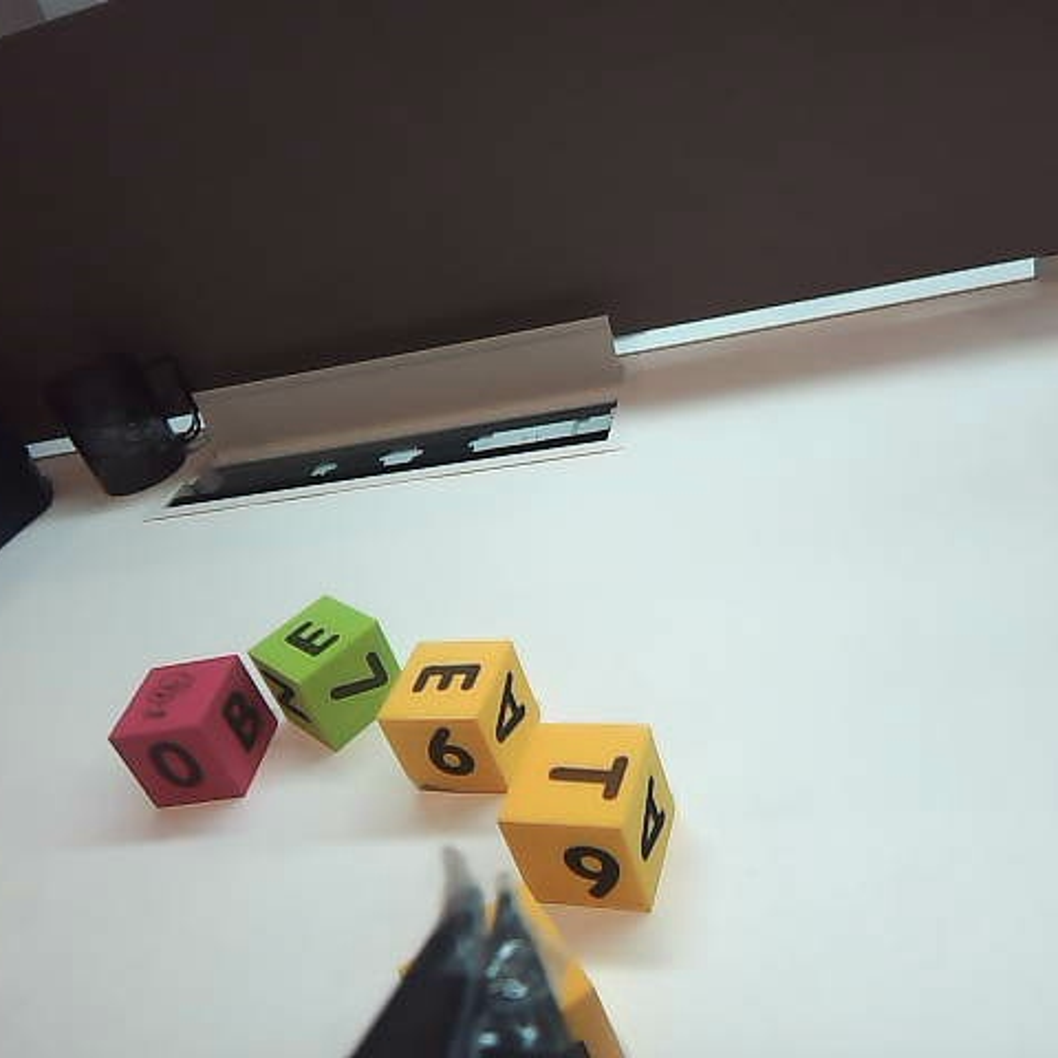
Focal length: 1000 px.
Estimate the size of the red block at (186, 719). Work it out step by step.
Actual span ~ 8.1 cm
Opposite edges: (154, 668), (235, 797)
Span in pixels = sqrt((235 - 154)**2 + (797 - 668)**2) = 152 px
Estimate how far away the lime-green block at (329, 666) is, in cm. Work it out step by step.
Actual span ~ 6.9 cm
Opposite edges: (292, 617), (371, 720)
Span in pixels = sqrt((371 - 292)**2 + (720 - 617)**2) = 130 px
Distance from the camera = focal length * actual span / span in pixels = 1000 * 6.9 / 130 = 53.1 cm
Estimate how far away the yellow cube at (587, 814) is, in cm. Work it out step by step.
Actual span ~ 6.8 cm
Opposite edges: (587, 726), (587, 904)
Span in pixels = 904 - 726 = 178 px
Distance from the camera = focal length * actual span / span in pixels = 1000 * 6.8 / 178 = 38.2 cm
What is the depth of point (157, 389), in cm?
86.2
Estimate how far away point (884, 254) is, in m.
0.736
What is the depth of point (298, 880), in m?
0.449
